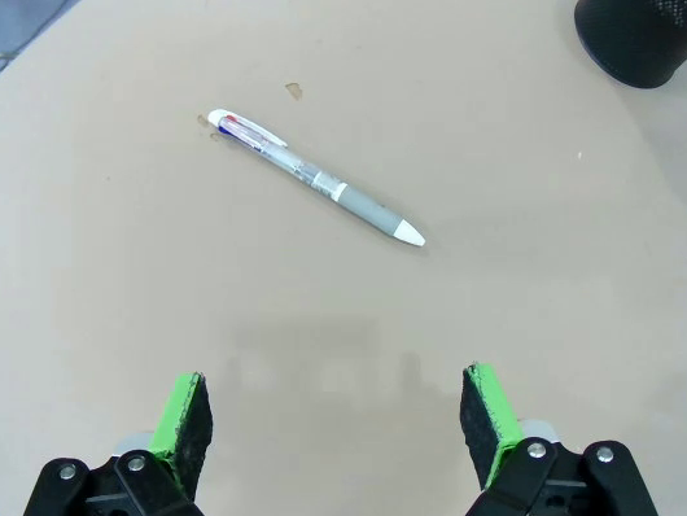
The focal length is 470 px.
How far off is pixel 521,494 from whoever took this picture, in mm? 81mm.
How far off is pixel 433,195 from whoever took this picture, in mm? 247mm.
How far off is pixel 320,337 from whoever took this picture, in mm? 246mm.
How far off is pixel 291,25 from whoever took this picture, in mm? 265mm.
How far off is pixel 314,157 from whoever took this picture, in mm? 255mm.
